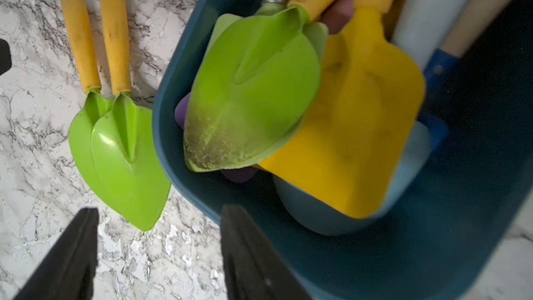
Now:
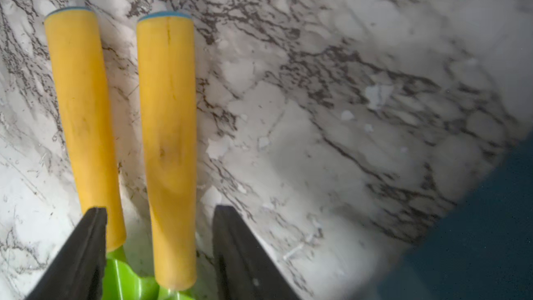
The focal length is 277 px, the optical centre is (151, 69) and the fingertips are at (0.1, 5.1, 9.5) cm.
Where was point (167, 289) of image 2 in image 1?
[117, 93]
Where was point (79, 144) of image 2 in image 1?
[76, 45]
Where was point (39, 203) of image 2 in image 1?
[62, 102]
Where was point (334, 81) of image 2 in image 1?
out of view
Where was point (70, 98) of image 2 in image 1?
[72, 28]
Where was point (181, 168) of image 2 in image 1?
[118, 40]
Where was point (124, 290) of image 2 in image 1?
[100, 106]
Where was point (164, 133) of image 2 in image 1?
[111, 29]
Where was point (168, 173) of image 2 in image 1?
[113, 43]
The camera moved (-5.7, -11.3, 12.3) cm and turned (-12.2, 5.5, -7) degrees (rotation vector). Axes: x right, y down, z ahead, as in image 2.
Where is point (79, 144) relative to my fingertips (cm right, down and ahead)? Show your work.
Match in image 1: (76, 45)
Lens distortion: small
Corrected for the turn = (76, 45) rotated by (12.2, -5.5, 7) degrees = (50, -30)
Disparity in y = -30 - 144 = -174 px
Pixels from centre = -30 - 69 = -99 px
Depth = (focal length * move down - pixels from centre * move ahead) / disparity = (277 * (-11.3) - (-99) * 12.3) / (-174) = (-3130.1 - (-1217.7)) / (-174) = -1912.4 / (-174) = 11.0 cm
Right of the camera ~ -2.9 cm
Down from the camera ~ 2.8 cm
From the fingertips = (right, down, depth) - fingertips = (-2.9, 2.8, 11.0) - (0.1, 5.1, 9.5) = (-3.0, -2.3, 1.5) cm
Would the fingertips close on that exact spot? no
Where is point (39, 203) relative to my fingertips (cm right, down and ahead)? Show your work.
Match in image 1: (62, 102)
Lens distortion: small
Corrected for the turn = (62, 102) rotated by (12.2, -5.5, 7) degrees = (32, 30)
Disparity in y = 30 - 203 = -173 px
Pixels from centre = 30 - 69 = -39 px
Depth = (focal length * move down - pixels from centre * move ahead) / disparity = (277 * (-11.3) - (-39) * 12.3) / (-173) = (-3130.1 - (-479.7)) / (-173) = -2650.4 / (-173) = 15.3 cm
Right of the camera ~ -6.2 cm
Down from the camera ~ 6.9 cm
From the fingertips = (right, down, depth) - fingertips = (-6.2, 6.9, 15.3) - (0.1, 5.1, 9.5) = (-6.3, 1.8, 5.8) cm
Would the fingertips close on that exact spot? no
